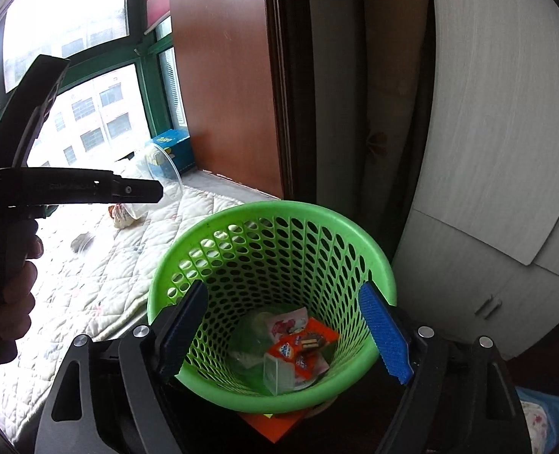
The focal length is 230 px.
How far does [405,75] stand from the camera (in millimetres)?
398

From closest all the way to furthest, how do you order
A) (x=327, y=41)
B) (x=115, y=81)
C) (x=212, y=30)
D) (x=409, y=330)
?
(x=409, y=330)
(x=212, y=30)
(x=327, y=41)
(x=115, y=81)

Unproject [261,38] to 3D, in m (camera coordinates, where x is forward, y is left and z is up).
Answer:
(0.258, 0.027, 0.273)

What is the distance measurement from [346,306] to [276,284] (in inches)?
5.79

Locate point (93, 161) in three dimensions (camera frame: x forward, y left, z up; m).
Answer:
(0.697, 0.759, 0.261)

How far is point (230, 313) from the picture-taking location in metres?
0.40

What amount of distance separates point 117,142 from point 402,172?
105.6cm

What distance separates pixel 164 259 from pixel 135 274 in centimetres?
11.2

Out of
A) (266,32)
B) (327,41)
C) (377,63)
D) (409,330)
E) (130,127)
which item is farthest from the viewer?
(130,127)

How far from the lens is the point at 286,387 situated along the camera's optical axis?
305mm

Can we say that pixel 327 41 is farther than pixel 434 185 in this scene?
No

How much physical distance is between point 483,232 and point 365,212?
1.307 ft

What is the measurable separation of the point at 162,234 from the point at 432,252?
0.63 m

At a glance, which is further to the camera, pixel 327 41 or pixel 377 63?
pixel 377 63

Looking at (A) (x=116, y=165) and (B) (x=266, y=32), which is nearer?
(B) (x=266, y=32)

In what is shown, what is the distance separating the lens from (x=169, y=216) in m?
0.43

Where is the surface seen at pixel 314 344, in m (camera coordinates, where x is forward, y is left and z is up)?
(0.344, -0.056, -0.191)

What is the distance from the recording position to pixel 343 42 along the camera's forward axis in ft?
1.22

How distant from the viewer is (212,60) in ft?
1.11

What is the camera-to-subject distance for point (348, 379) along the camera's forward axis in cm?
15.1

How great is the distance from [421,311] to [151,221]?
0.83 m

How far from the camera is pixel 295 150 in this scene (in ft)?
1.25

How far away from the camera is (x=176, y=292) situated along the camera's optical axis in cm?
26.9
